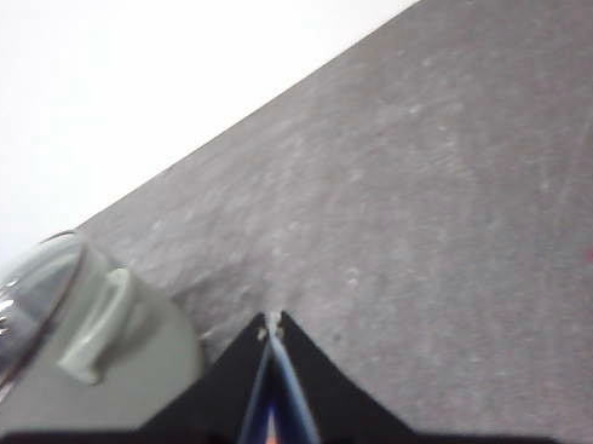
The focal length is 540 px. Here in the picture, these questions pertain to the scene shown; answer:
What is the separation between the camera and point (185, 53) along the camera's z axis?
806 mm

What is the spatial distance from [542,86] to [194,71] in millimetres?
547

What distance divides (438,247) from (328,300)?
8.8 cm

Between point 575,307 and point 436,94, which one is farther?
point 436,94

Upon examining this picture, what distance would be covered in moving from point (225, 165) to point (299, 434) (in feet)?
2.22

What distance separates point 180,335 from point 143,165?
615mm

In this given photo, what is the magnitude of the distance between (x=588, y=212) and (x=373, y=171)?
204 mm

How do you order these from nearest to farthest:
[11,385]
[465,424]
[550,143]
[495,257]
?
[465,424]
[11,385]
[495,257]
[550,143]

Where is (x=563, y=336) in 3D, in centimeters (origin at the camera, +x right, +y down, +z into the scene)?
(12.6, 5.5, 26.6)

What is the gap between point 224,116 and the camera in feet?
2.85

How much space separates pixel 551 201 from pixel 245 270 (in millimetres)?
273

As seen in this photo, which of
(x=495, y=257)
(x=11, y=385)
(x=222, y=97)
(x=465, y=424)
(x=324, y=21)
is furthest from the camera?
(x=222, y=97)

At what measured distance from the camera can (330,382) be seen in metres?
0.10

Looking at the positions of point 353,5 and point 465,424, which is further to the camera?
point 353,5

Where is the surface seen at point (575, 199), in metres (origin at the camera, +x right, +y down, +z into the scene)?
(0.158, -0.013, 0.319)

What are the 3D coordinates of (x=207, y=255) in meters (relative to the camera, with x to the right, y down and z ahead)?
(-0.096, 0.037, 0.583)

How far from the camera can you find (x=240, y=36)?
781 millimetres

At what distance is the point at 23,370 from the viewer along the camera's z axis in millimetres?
294

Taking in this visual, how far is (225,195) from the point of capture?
674mm

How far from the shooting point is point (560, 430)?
23.8cm

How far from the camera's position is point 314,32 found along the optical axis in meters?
0.77

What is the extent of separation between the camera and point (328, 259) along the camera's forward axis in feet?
1.42

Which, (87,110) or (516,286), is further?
(87,110)
